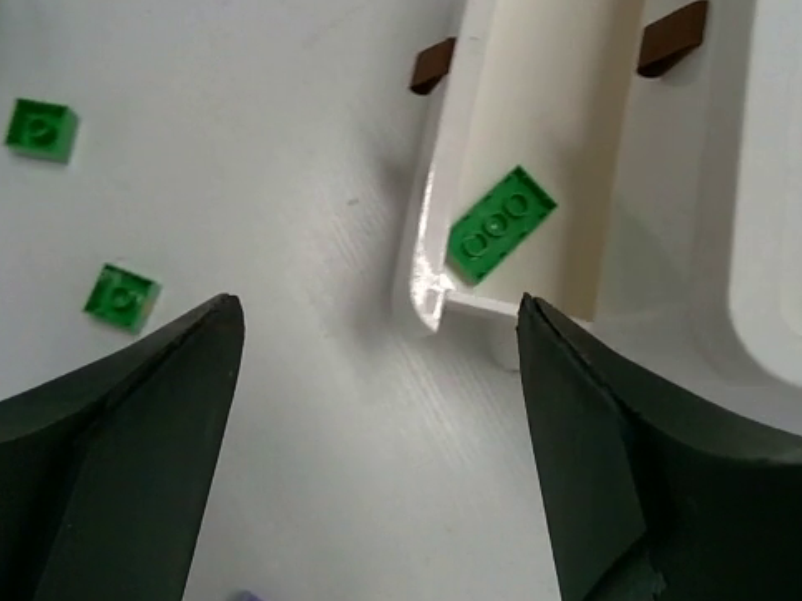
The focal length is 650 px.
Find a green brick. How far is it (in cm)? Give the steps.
Location: (515, 205)
Edges: (456, 264), (536, 184)
Size in the image = √((536 - 456)² + (264 - 184)²) = 113 px
Actual size ≈ 6.4 cm
Distance = focal length × actual size / size in the image = 650 × 6.4 / 113 = 36.8 cm
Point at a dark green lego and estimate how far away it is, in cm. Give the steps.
Location: (44, 128)
Edges: (10, 123), (73, 136)
Size in the image = √((73 - 10)² + (136 - 123)²) = 64 px
Actual size ≈ 3.7 cm
Distance = focal length × actual size / size in the image = 650 × 3.7 / 64 = 37.6 cm
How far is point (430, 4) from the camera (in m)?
0.474
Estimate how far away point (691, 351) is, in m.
0.228
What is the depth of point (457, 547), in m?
0.404
